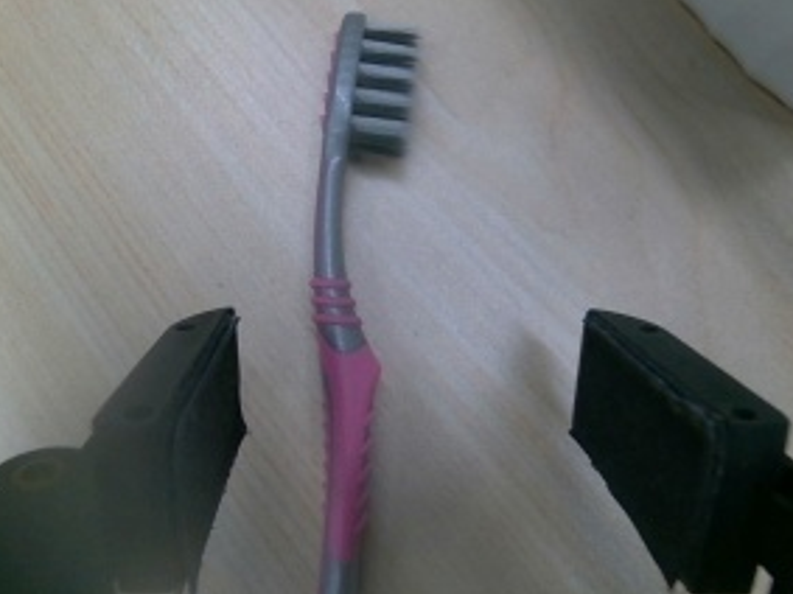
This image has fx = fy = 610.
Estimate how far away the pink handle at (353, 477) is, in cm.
11.5
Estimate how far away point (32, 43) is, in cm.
13.7
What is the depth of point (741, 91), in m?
0.13
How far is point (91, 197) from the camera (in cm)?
13.1
